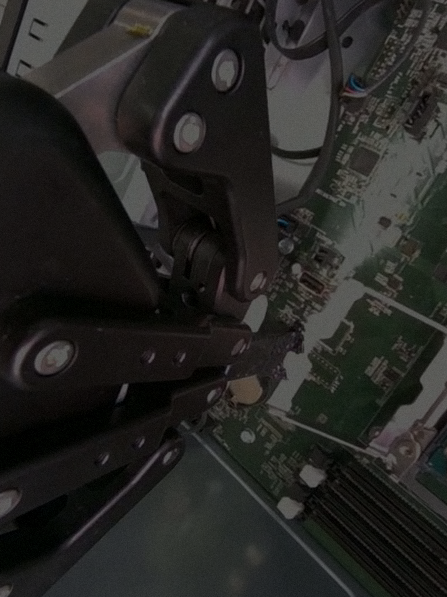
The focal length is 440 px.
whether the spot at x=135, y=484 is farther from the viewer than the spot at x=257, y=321 no
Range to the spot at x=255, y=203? around 9.8 cm
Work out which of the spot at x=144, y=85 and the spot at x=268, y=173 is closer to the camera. the spot at x=144, y=85
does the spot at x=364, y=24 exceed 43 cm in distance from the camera no
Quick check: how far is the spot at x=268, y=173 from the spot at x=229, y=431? around 17.2 cm
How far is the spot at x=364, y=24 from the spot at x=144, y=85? around 19.2 cm
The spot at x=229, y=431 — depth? around 23.8 cm
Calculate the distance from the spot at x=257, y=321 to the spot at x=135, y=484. around 6.3 cm
